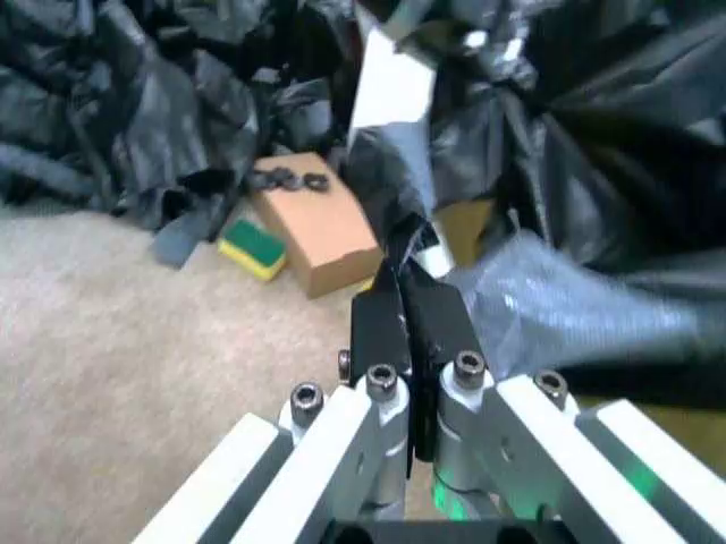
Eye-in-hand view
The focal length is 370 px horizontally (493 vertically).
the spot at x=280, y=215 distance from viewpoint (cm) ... 70.3
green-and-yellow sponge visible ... 1
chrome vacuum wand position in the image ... not in this picture
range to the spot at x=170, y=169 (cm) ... 63.4
